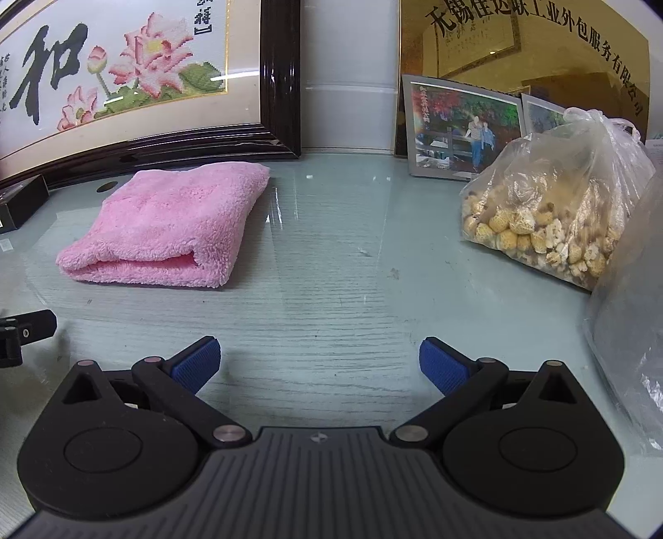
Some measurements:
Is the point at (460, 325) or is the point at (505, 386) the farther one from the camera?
The point at (460, 325).
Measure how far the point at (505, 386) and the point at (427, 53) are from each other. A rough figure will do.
About 41cm.
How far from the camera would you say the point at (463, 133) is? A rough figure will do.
About 34cm.
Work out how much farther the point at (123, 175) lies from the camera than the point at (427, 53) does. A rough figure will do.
About 6cm.
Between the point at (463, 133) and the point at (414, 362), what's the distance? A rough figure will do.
About 32cm.
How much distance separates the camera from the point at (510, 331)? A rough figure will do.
About 17cm.
